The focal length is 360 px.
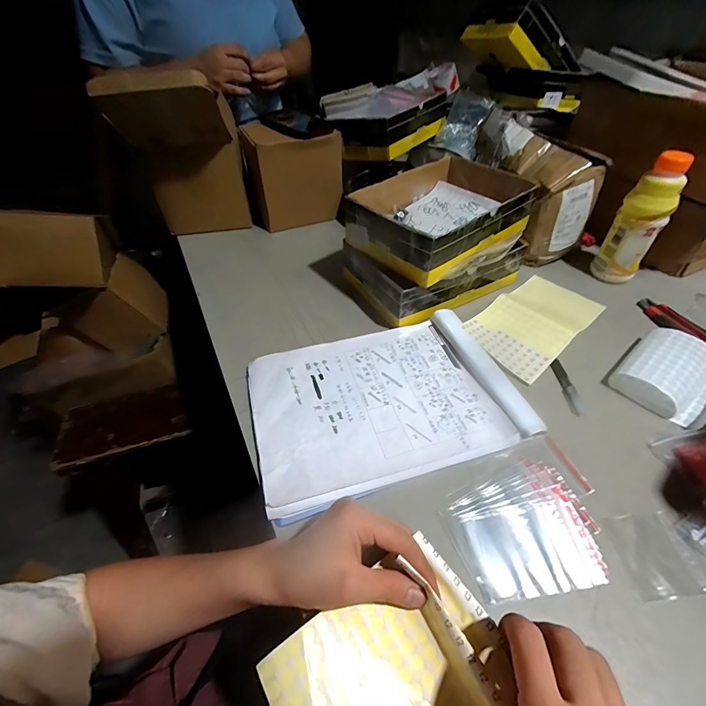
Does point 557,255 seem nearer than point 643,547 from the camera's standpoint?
No

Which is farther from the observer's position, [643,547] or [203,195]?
[203,195]

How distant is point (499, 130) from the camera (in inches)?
24.04

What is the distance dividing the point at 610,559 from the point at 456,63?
4.170 ft

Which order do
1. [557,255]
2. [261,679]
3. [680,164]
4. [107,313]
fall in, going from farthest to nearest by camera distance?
1. [107,313]
2. [557,255]
3. [680,164]
4. [261,679]

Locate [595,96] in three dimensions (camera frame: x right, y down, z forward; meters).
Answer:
(0.419, -0.442, 0.620)

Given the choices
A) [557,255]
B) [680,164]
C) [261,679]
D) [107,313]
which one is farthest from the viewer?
[107,313]

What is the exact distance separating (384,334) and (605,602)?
14.52 inches

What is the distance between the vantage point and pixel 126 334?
33.73 inches

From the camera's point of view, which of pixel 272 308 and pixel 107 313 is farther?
pixel 107 313

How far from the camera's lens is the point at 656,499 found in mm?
365

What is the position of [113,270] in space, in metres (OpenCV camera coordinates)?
(-0.531, -0.184, 0.796)

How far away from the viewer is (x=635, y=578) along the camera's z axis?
1.049 ft

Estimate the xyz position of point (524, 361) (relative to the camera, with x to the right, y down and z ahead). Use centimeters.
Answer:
(23.5, 1.2, 49.2)

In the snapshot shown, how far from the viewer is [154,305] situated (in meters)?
0.866

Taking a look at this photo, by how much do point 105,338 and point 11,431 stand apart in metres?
0.926

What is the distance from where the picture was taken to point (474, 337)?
50.7 cm

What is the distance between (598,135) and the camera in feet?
2.099

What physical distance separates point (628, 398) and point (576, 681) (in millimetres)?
360

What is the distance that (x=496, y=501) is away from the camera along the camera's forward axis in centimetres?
36.7

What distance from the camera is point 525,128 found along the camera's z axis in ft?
1.939

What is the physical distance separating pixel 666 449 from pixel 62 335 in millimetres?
1096

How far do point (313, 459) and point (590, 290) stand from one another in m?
0.580
